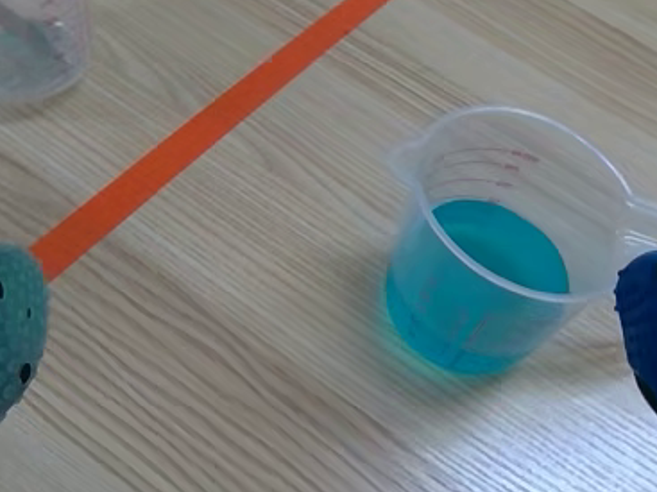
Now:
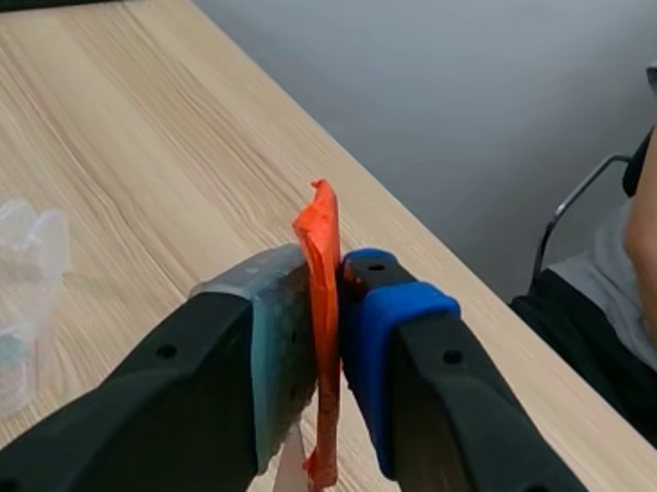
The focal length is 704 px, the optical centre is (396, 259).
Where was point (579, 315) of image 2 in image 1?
out of view
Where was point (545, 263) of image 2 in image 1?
out of view
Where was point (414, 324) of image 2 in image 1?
on the gripper
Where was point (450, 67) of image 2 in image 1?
out of view
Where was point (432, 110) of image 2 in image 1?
out of view
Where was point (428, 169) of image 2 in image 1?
out of view
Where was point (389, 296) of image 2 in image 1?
on the gripper
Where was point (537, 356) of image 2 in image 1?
out of view
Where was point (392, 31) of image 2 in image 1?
out of view
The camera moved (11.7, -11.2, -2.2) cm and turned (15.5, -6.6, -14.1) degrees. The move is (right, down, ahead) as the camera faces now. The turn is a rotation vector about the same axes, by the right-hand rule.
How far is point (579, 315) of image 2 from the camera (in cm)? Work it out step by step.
Match in image 1: out of view, so can't triangulate
Depth ≈ 78.5 cm
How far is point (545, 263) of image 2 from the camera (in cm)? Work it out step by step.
Match in image 1: out of view, so can't triangulate
Depth ≈ 113.5 cm
